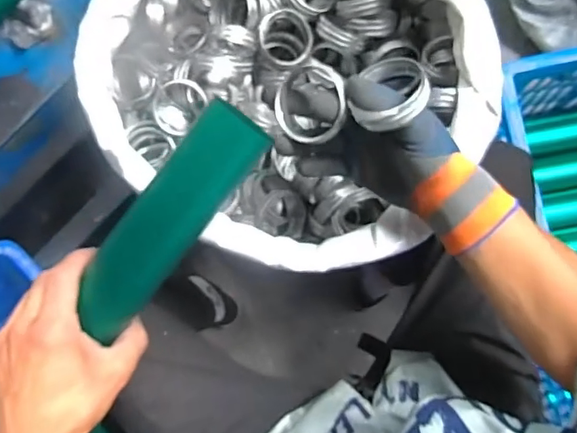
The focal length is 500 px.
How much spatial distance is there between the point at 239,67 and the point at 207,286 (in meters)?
0.49

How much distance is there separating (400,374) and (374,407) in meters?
0.05

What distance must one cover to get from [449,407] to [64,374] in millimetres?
284

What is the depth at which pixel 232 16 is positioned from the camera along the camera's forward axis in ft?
1.88

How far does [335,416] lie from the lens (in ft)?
1.73

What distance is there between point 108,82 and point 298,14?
0.21 metres

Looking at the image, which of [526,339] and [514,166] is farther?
[514,166]

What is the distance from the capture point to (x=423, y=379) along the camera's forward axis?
549mm

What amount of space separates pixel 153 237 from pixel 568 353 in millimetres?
332

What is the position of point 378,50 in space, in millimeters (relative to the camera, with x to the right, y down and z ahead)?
(92, -169, 510)

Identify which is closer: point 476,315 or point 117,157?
point 117,157

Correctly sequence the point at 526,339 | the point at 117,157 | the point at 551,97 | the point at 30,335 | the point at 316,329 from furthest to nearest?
the point at 316,329 → the point at 551,97 → the point at 117,157 → the point at 526,339 → the point at 30,335

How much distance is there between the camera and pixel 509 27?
3.406ft

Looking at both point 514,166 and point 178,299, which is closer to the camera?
point 514,166

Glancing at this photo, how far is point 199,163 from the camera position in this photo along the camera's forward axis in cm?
33.6

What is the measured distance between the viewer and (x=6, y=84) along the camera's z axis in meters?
0.57

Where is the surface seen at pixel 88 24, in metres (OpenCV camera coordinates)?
(-0.196, -0.189, 0.491)

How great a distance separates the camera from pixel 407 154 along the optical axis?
373 millimetres

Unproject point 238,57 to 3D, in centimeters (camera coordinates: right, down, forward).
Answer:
(-5.6, -17.7, 55.6)

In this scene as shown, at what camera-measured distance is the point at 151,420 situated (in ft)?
1.76

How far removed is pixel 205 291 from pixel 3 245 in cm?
33.5

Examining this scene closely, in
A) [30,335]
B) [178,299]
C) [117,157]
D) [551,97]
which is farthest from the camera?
[178,299]

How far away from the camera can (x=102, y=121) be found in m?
0.48
